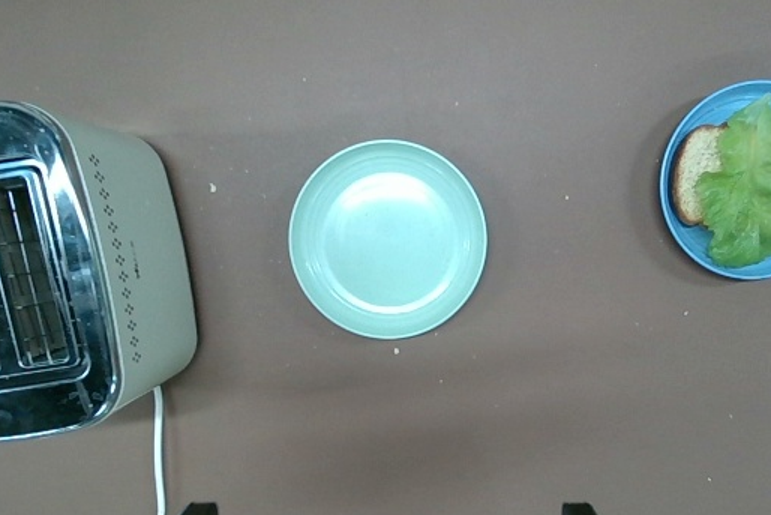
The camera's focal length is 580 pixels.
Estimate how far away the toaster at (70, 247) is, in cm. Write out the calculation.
Real size: about 23.5 cm
Edges: (70, 120), (70, 428)
Size in the image = 428 - 120 = 308 px
Distance = focal length * real size / size in the image = 580 * 23.5 / 308 = 44.3 cm
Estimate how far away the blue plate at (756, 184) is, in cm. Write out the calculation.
Real size: about 20.2 cm
Edges: (756, 80), (756, 278)
Size in the image = 278 - 80 = 198 px
Distance = focal length * real size / size in the image = 580 * 20.2 / 198 = 59.2 cm
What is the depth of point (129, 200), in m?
0.495
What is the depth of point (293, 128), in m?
0.594
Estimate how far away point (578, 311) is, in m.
0.625
